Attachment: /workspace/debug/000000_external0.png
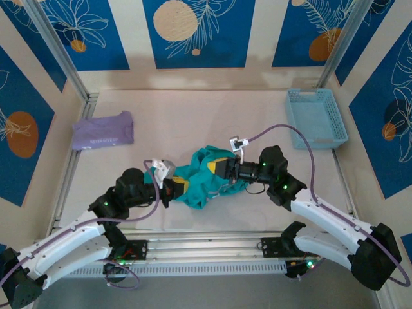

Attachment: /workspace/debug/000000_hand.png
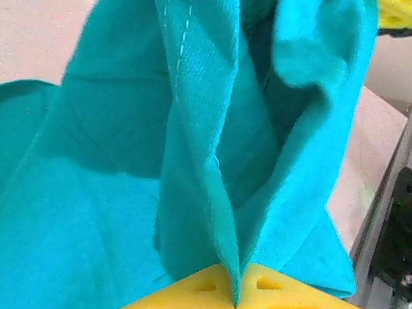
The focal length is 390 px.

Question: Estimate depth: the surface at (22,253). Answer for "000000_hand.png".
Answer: Roughly 0.16 meters.

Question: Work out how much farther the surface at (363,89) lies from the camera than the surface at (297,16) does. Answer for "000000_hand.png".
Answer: Something like 0.55 meters.

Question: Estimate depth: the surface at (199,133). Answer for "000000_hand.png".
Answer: It's about 0.08 meters away.

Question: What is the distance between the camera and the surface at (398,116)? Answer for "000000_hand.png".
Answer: Maybe 0.62 meters.

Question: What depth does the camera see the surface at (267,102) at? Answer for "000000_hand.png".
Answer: 0.10 meters from the camera.

